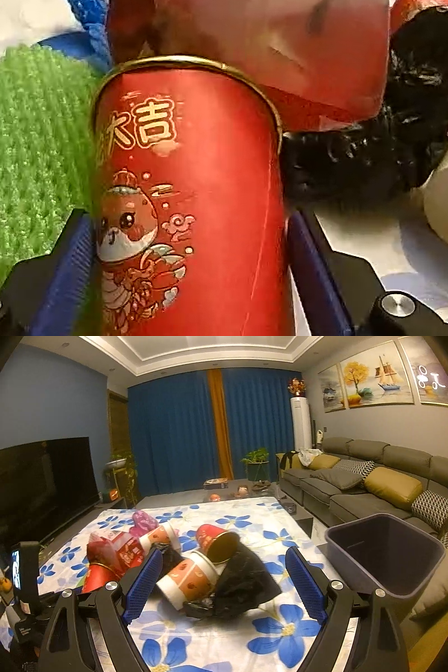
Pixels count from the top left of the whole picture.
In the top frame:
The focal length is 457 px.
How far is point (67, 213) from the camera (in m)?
0.13
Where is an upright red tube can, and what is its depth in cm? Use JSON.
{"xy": [189, 221], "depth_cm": 10.5}
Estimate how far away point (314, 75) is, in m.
0.14
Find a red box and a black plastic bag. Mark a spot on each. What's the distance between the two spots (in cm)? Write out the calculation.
Red box: pixel (257, 21), depth ≈ 13.2 cm
Black plastic bag: pixel (407, 110), depth ≈ 17.3 cm
Offset across the image ≈ 7.4 cm
Depth offset = 17.3 − 13.2 = 4.1 cm
Straight-line distance = √(offset across the image² + depth offset²) = √(7.4² + 4.1²) = 8.5 cm
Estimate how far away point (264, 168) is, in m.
0.12
